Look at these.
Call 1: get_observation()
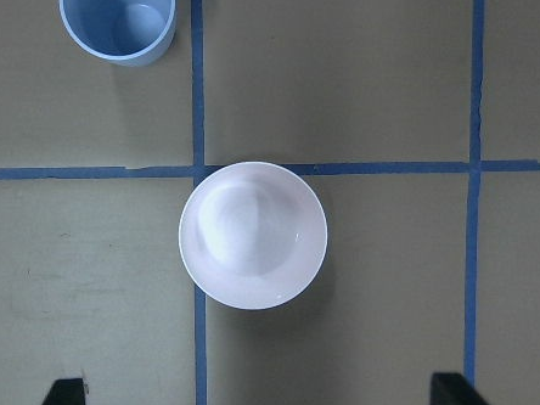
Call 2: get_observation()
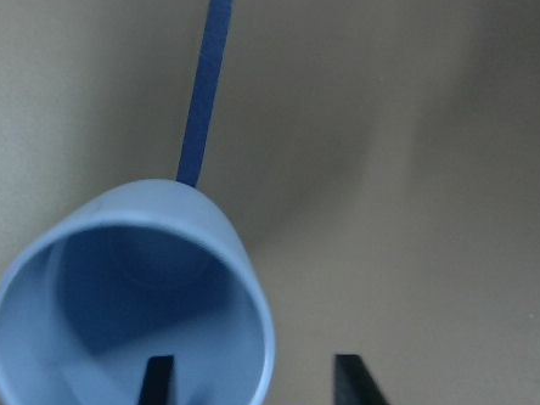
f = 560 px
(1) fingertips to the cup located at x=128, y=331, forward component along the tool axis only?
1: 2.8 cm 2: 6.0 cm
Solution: 2
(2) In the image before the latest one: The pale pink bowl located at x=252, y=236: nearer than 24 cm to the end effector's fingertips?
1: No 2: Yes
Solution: 1
